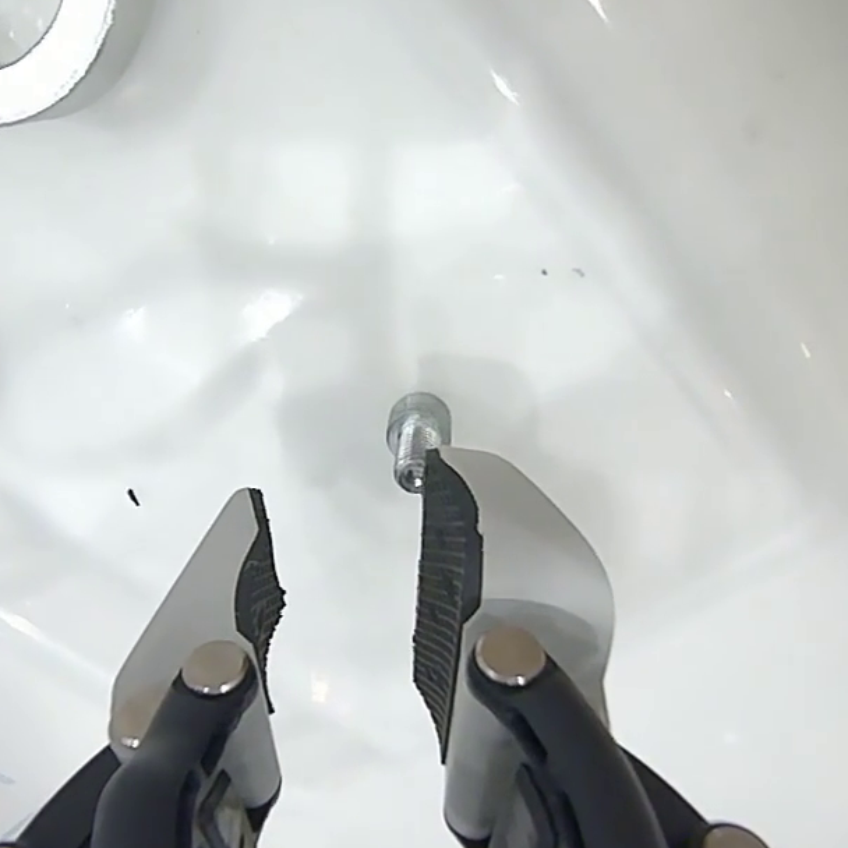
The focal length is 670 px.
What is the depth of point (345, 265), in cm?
11.9
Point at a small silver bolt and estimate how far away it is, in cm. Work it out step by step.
Position in the image: (420, 416)
Endpoints: (419, 392), (419, 493)
Size in pixels = 493 − 392 = 101 px
Physical size ≈ 2.0 cm
Distance from the camera = focal length × physical size / size in pixels = 670 × 2.0 / 101 = 13.3 cm
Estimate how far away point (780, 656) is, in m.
0.165
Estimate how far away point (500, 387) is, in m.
0.130
